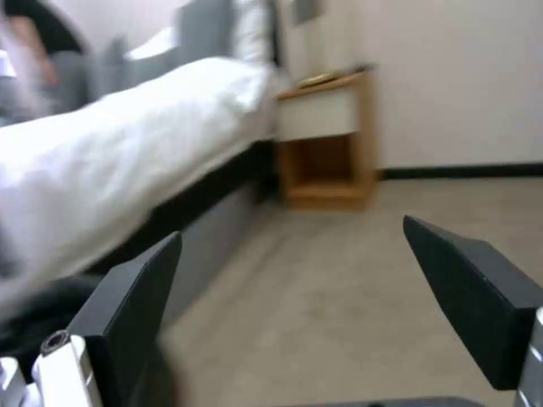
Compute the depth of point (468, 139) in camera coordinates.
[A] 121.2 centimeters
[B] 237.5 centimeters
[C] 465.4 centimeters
A
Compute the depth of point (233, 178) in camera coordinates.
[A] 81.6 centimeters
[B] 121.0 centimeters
B
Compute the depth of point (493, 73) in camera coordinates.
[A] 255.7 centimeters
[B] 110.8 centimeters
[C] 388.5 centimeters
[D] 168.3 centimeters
B
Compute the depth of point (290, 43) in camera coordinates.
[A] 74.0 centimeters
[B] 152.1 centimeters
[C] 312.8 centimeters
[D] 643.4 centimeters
B
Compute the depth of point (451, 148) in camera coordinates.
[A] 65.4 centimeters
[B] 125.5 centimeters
B
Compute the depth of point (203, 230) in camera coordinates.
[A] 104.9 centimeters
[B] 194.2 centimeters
A
